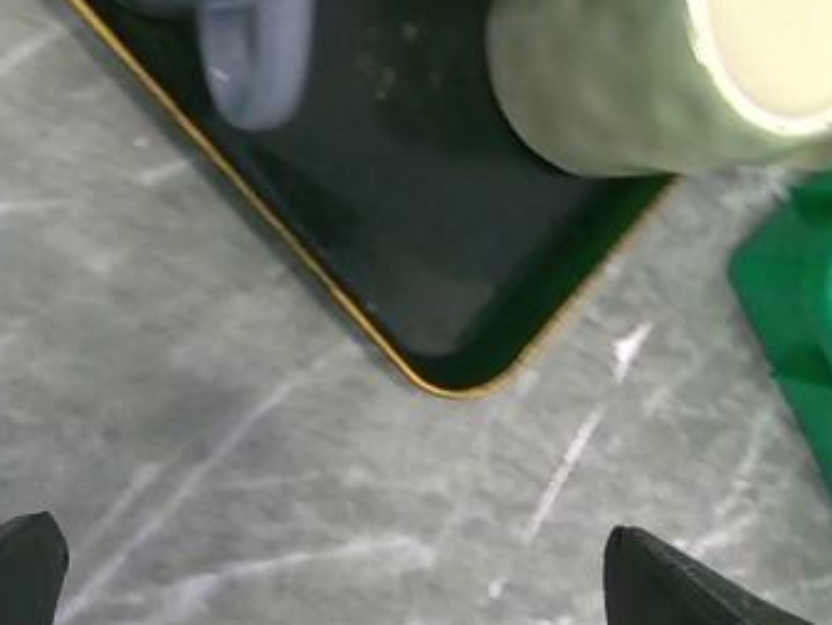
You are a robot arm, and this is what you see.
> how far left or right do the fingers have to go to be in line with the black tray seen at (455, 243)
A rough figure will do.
33mm to the right
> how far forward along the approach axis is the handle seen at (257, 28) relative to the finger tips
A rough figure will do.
About 127mm
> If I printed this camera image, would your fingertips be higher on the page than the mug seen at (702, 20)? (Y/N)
N
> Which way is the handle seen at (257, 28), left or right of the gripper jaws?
Left
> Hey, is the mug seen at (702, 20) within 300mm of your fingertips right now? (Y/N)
Y
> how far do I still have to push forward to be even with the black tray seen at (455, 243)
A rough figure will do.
About 172mm
